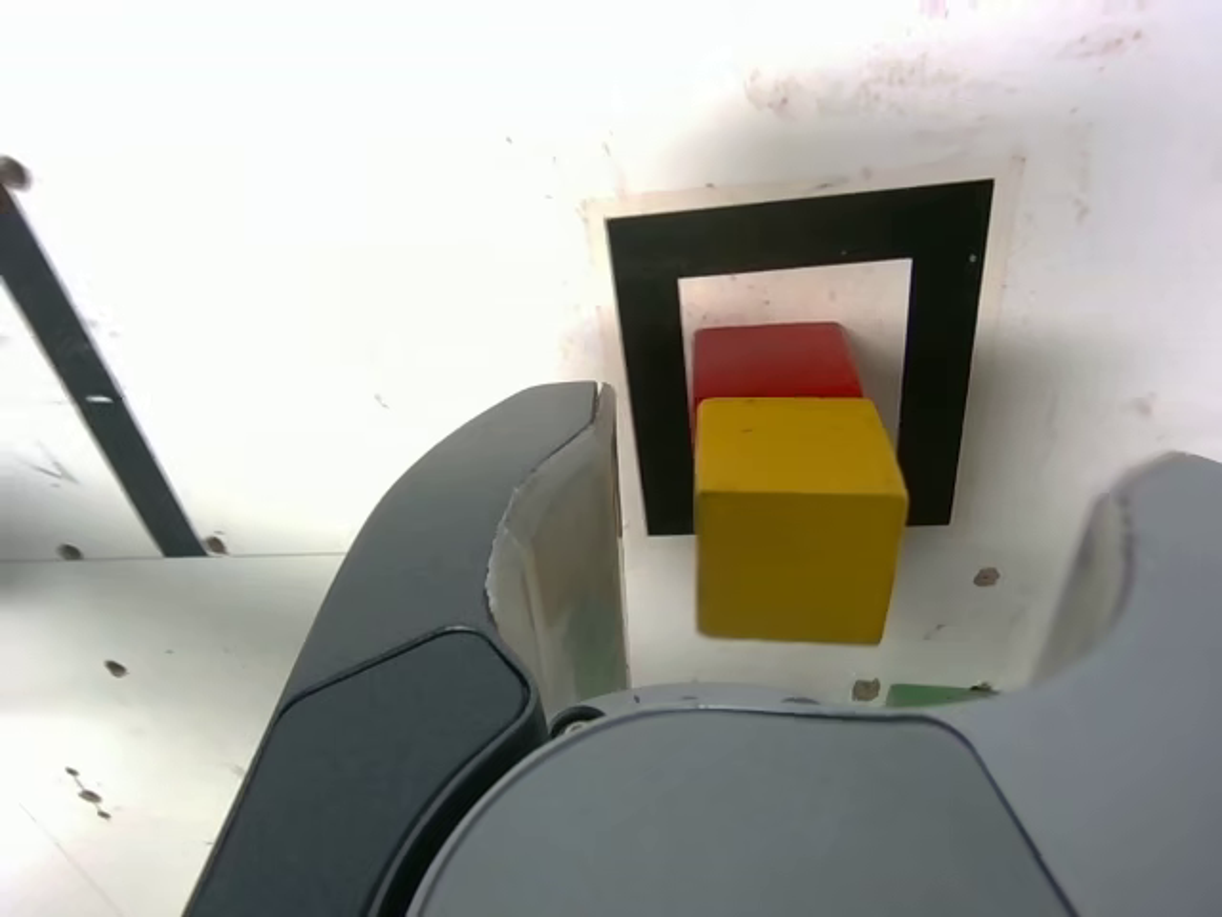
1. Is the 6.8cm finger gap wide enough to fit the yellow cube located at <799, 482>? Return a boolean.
True
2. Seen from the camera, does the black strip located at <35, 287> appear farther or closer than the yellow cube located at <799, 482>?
Farther.
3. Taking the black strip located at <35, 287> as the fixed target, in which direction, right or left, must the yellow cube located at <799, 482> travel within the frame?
Left.
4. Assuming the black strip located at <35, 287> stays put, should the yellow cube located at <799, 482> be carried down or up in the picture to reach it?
Up.
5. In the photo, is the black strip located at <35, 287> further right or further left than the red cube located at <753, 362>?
Left.
